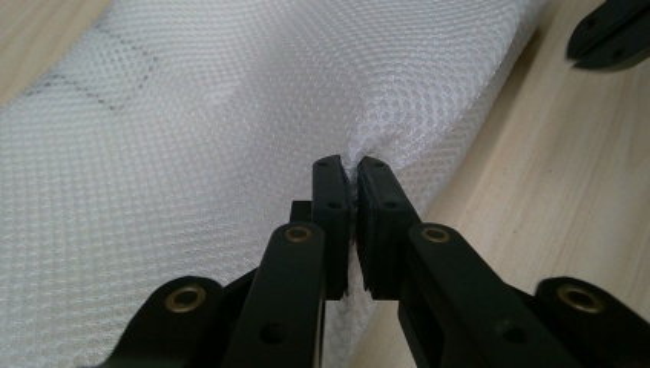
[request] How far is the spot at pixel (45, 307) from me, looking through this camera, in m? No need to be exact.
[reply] 0.13 m.
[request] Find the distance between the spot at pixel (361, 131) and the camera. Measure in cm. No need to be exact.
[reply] Approximately 11 cm.
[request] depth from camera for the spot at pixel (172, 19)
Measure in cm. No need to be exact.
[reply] I'd say 19 cm.
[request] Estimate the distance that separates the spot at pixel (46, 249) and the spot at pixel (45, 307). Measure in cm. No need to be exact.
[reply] Roughly 3 cm.
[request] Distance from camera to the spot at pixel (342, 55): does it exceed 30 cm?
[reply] Nope.
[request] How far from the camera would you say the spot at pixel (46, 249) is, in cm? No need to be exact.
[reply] Somewhere near 15 cm.
